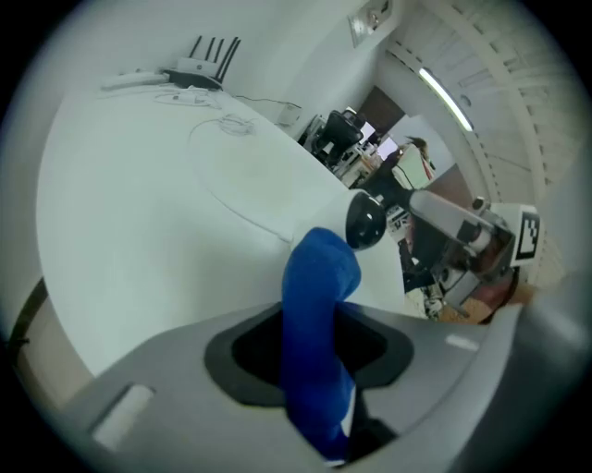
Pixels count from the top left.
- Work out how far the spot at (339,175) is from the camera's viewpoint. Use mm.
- Approx. 2199 millimeters.
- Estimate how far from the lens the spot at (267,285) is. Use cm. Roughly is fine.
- Approx. 14 centimeters.
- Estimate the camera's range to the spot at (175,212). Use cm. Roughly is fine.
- Approx. 12 centimeters.
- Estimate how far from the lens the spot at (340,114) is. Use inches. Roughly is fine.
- Approx. 52 inches.
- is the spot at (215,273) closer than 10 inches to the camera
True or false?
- True.
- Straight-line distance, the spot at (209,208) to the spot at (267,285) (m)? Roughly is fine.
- Approx. 0.11 meters.
